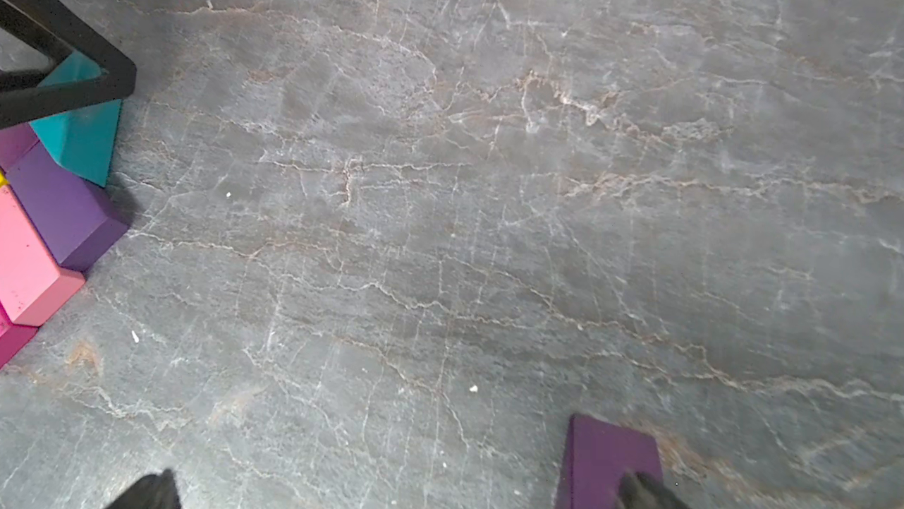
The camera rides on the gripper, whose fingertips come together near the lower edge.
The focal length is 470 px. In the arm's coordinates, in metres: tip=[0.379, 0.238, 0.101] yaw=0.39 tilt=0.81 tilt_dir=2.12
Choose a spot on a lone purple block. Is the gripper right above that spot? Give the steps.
Lone purple block: at (603, 466)
Spot straight below the gripper: (438, 453)
Offset right in the image ~ 0.057 m
Offset up in the image ~ -0.002 m
Image right, in the arm's axes = (cos(yaw), sin(yaw)) = (cos(0.39), sin(0.39)) = (0.925, 0.380)
Image up, in the arm's axes = (-sin(yaw), cos(yaw)) = (-0.380, 0.925)
Move = offset right * image right + offset up * image up = 0.057 * (0.925, 0.380) + (-0.002) * (-0.380, 0.925) = (0.053, 0.020) m
New position = tip + move = (0.379, 0.238) + (0.053, 0.020) = (0.432, 0.258) m
Length of the move = sqrt(0.053**2 + 0.020**2) = 0.057 m
Lined up (within 0.02 m)? 0.057 >= 0.02, so no
